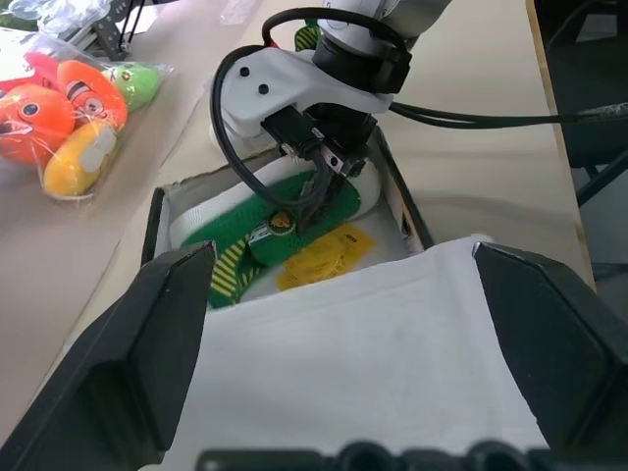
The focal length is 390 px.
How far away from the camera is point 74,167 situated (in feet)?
1.24

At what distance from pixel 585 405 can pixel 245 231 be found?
23.4 centimetres

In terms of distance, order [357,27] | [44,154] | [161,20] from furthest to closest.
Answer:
[161,20] → [44,154] → [357,27]

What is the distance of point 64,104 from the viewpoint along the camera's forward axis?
389 mm

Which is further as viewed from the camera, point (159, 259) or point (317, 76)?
point (317, 76)

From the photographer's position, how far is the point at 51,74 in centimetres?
40.2

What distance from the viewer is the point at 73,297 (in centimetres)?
31.8

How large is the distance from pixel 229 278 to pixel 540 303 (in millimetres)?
229

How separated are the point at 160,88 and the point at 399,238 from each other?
382mm

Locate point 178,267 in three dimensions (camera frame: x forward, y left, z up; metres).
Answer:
(0.078, 0.027, -0.006)

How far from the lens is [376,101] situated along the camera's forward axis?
234 millimetres

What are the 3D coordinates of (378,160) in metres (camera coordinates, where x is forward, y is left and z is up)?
(0.280, -0.047, 0.055)

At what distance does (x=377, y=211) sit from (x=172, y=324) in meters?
0.24

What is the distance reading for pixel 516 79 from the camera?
0.36 metres

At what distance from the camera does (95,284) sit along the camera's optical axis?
1.052 ft

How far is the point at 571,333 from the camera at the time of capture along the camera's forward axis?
0.07 m

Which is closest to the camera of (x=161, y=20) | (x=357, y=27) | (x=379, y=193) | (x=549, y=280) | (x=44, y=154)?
(x=549, y=280)

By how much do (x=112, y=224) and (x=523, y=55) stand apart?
1.415 feet

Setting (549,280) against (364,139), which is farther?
(364,139)

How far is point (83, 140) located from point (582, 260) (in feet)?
1.44

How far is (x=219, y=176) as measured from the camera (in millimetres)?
304

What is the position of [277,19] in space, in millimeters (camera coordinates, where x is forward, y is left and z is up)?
(227, 21, 128)
